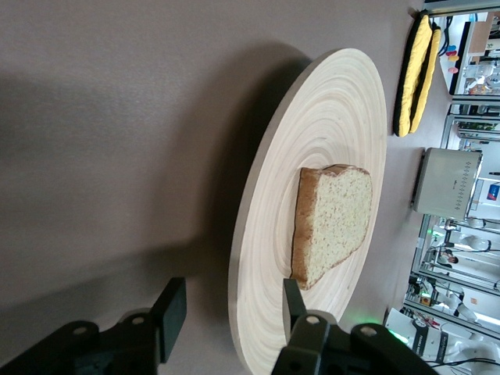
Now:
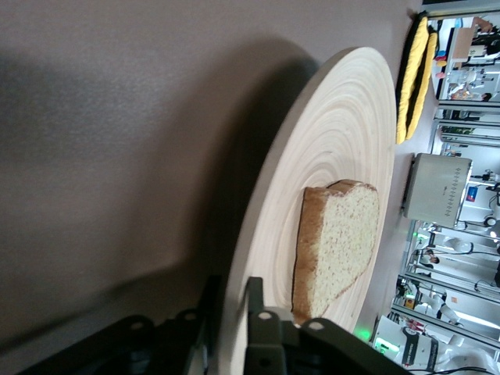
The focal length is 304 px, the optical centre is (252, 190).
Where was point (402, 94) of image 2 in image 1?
[405, 88]
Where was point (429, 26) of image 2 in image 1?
[432, 23]
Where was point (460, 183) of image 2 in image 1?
[470, 177]
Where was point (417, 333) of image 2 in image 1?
[428, 326]
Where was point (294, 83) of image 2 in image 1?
[292, 79]
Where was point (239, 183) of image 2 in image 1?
[244, 160]
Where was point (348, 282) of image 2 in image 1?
[343, 255]
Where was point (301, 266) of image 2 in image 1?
[299, 235]
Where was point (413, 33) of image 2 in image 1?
[415, 31]
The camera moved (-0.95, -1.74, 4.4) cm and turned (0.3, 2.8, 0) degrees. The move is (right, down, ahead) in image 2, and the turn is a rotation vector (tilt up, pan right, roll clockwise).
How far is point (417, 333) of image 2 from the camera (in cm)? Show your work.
Match in image 1: (428, 326)
Lens distortion: small
Corrected for the turn = (428, 326) rotated by (-0.3, -2.8, 0) degrees = (409, 324)
Disparity in y = 324 − 333 = -9 px, too small to triangulate
Depth by eye ≈ 111.6 cm
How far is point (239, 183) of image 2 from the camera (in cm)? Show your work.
Match in image 1: (244, 160)
Lens distortion: small
Corrected for the turn = (244, 160) rotated by (-0.3, -2.8, 0) degrees = (229, 162)
Disparity in y = 162 − 183 = -21 px
Pixels from centre = 162 − 190 = -28 px
Depth = (focal length × move down − pixels from centre × move ahead) / disparity = (304 × (-1.74) − (-28) × 4.4) / (-21) = (-528.96 − (-123.2)) / (-21) = -405.76 / (-21) = 19.3 cm
